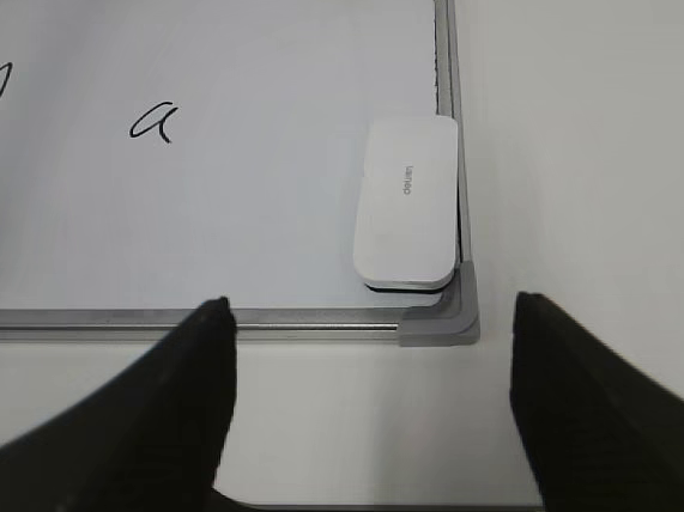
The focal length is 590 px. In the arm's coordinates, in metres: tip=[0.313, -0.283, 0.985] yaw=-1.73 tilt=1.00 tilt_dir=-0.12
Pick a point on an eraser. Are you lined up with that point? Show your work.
Eraser: pixel (406, 201)
Going straight down, the gripper lands at: (394, 490)
Error right in the image ≈ 0.014 m
Error up in the image ≈ 0.168 m
Image right, in the arm's axes = (cos(yaw), sin(yaw)) = (cos(-1.73), sin(-1.73)) = (-0.159, -0.987)
Image up, in the arm's axes = (-sin(yaw), cos(yaw)) = (0.987, -0.159)
Move = error right × image right + error up × image up = 0.014 × (-0.159, -0.987) + 0.168 × (0.987, -0.159) = (0.164, -0.041) m
Target = tip + move = (0.313, -0.283) + (0.164, -0.041) = (0.477, -0.324) m
Distance to move = √(0.164² + (-0.041)²) = 0.169 m
Lined up (within 0.02 m)? 0.169 ≥ 0.02, so no
